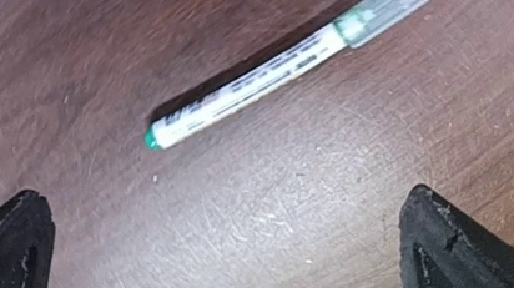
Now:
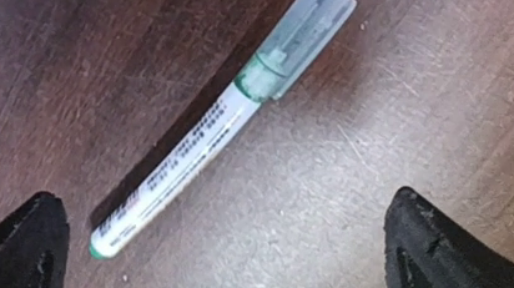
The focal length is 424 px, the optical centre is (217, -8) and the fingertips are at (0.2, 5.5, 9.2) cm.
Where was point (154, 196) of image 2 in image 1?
[234, 98]
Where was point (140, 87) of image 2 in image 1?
[253, 8]
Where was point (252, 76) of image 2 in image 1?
[348, 22]
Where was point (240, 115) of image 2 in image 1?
[328, 48]
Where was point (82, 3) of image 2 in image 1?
out of view
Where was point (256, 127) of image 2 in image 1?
[329, 67]
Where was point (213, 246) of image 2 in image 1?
[251, 165]
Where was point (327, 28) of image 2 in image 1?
[404, 8]
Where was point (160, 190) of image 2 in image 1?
[241, 93]
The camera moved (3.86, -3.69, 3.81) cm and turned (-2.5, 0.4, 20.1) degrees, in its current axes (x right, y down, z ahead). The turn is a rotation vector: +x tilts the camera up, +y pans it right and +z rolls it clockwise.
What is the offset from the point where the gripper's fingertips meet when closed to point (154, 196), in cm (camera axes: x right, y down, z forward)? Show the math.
Same point in image 1: (234, 98)
Lens distortion: too large to triangulate
Depth ≈ 12.7 cm
Right of the camera ≈ -2.0 cm
Down from the camera ≈ 6.7 cm
Offset = (right, down, depth) - fingertips = (-2.0, 6.7, 12.7) - (0.2, 5.5, 9.2) = (-2.2, 1.2, 3.5) cm
Between the fingers? no
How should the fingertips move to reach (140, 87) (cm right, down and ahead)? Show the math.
Same point in image 1: (253, 8)
Lens distortion: small
Without the rotation = (253, 8) rotated by (2.5, -0.4, -20.1) degrees = (250, -23)
Disparity in x = 250 - 140 = 110 px
Pixels from centre = 250 - 217 = 33 px
Depth = (focal length * move right - pixels from centre * move ahead) / disparity = (424 * 3.86 - 33 * 3.81) / 110 = (1636.64 - 125.73) / 110 = 1510.91 / 110 = 13.7 cm
Right of the camera ≈ -2.6 cm
Down from the camera ≈ 3.2 cm
Offset = (right, down, depth) - fingertips = (-2.6, 3.2, 13.7) - (0.2, 5.5, 9.2) = (-2.8, -2.3, 4.5) cm
Between the fingers? no
